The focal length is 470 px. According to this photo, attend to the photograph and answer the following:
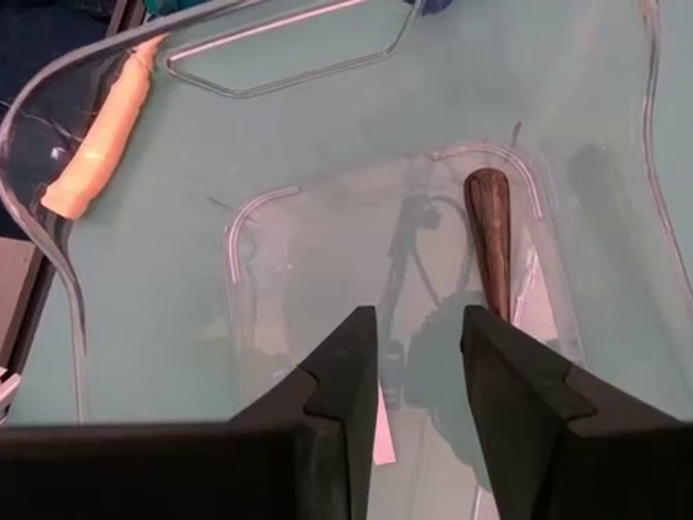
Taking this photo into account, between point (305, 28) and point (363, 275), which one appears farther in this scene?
point (305, 28)

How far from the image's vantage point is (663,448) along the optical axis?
41 mm

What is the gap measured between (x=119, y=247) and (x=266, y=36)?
13.2 centimetres

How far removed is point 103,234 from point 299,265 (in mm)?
110

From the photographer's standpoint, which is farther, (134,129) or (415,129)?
(134,129)

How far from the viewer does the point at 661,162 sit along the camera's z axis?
18.8cm

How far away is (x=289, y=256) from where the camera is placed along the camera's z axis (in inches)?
8.80

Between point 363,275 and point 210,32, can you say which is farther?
point 210,32

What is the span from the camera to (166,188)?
246 millimetres

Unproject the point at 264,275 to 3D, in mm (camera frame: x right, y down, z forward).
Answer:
(-38, 7, 225)

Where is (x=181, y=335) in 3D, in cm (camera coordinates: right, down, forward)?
(-8.0, 3.7, 23.2)

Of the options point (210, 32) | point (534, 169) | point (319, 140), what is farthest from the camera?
point (210, 32)

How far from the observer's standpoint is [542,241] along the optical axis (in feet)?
0.64

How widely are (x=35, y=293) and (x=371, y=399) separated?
0.24m

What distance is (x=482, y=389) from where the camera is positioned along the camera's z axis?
9.0 centimetres

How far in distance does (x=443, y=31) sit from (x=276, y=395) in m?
0.21

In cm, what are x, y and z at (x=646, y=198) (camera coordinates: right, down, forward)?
(12.4, -2.5, 18.7)

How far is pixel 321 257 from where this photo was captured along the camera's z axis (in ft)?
0.72

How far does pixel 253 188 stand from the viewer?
23.3 centimetres

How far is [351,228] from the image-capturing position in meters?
0.22

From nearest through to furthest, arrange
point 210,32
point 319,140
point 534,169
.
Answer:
point 534,169 < point 319,140 < point 210,32

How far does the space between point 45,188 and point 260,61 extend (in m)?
0.13

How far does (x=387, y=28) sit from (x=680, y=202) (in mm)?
153
